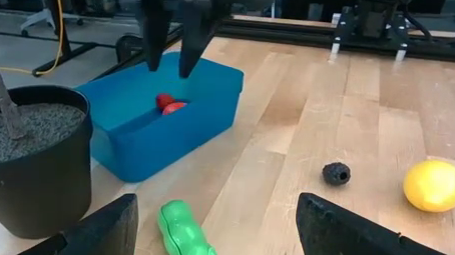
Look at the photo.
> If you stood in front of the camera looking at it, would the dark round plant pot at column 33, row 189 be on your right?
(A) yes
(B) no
A
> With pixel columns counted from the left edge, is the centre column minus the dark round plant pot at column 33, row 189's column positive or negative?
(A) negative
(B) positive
B
